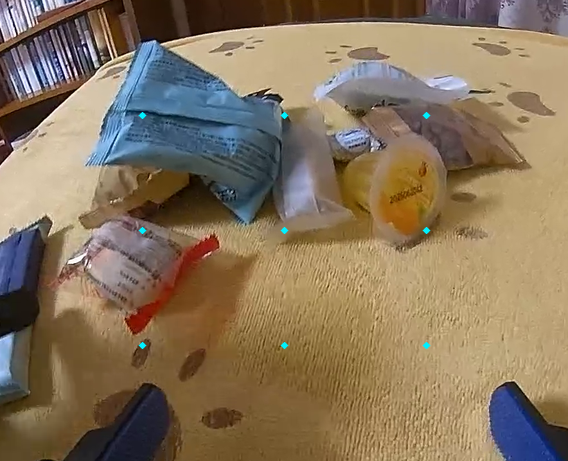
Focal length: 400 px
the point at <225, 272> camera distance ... 181mm
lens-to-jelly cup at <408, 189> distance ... 169mm
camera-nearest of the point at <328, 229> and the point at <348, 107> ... the point at <328, 229>
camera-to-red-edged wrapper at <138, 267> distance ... 155mm
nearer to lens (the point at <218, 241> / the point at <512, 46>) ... the point at <218, 241>
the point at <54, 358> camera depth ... 160mm
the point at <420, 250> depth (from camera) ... 171mm
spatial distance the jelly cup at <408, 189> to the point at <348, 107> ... 114mm
